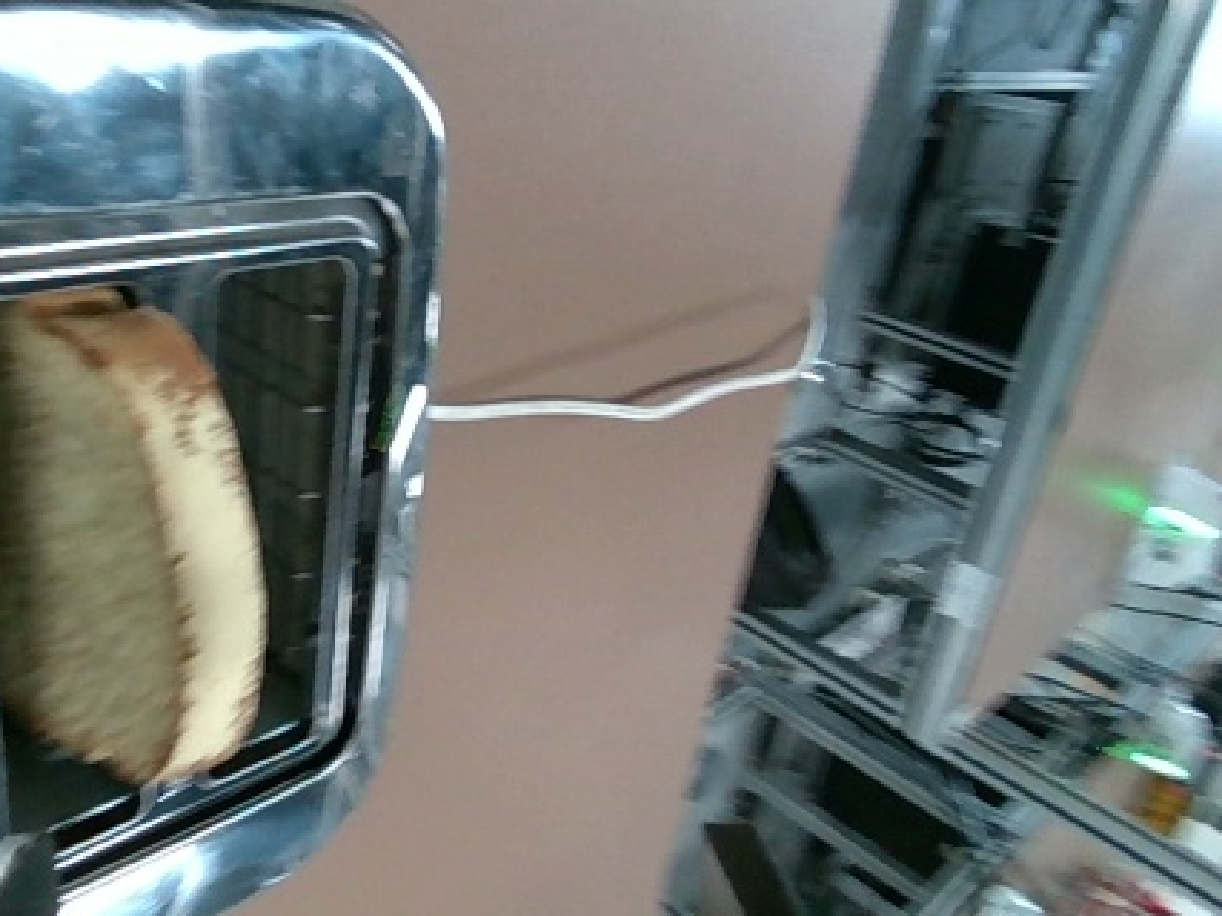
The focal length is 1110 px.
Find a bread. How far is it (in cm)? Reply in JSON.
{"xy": [121, 533], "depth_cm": 22.0}
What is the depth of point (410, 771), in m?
0.670
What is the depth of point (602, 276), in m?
0.610
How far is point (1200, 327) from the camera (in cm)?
159.7
